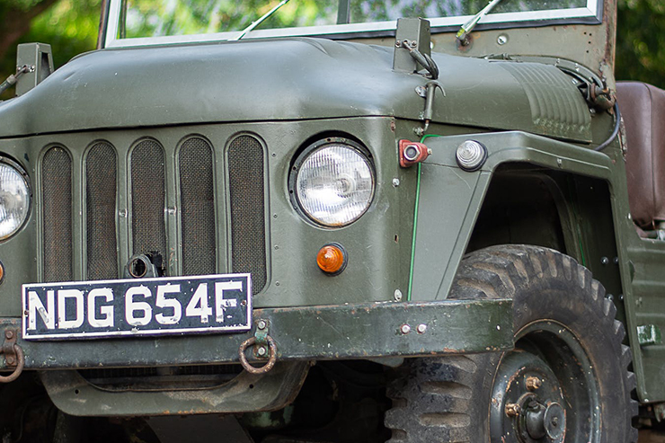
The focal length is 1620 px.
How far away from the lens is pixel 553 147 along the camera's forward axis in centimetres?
548

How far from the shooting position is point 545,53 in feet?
21.6

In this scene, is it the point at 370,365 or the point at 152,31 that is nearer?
the point at 370,365

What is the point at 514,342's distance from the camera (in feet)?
17.2

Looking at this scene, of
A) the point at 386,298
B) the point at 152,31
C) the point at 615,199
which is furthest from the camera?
the point at 152,31

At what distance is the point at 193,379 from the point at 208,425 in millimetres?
264

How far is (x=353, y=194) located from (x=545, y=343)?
1.01 meters

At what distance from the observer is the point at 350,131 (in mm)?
5172

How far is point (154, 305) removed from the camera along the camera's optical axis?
201 inches

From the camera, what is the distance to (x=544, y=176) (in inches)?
228

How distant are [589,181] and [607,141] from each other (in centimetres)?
31

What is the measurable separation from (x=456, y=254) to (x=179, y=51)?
123 cm

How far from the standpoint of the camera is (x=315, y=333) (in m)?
4.96

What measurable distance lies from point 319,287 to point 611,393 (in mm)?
1272

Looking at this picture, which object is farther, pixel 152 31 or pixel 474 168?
pixel 152 31

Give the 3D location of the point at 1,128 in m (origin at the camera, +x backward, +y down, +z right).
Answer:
(-5.58, -0.32, -1.14)

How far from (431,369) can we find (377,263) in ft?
1.28

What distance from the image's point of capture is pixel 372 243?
513cm

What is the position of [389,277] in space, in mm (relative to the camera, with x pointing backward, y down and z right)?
(-5132, 177, 181)

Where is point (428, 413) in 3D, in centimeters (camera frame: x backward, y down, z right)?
(-513, 61, 30)

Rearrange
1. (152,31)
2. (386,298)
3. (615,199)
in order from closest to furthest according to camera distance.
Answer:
(386,298), (615,199), (152,31)

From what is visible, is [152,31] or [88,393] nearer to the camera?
[88,393]

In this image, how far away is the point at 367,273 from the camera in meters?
5.12
